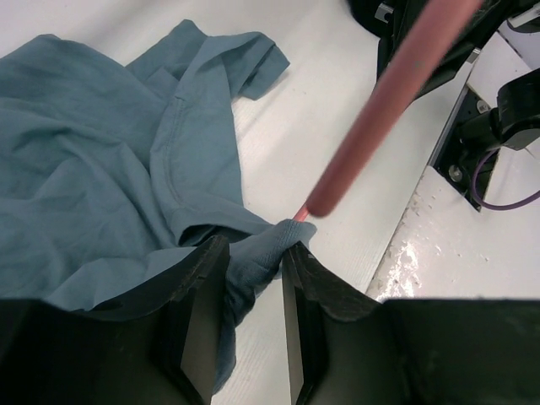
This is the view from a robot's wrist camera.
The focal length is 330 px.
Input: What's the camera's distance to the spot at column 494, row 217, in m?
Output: 0.554 m
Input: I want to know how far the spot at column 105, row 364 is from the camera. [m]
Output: 0.050 m
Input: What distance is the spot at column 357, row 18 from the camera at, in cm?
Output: 52.2 cm
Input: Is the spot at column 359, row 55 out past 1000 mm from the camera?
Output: no
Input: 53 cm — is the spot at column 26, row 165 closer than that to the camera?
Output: yes
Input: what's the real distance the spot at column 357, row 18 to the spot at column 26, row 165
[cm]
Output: 50.3 cm
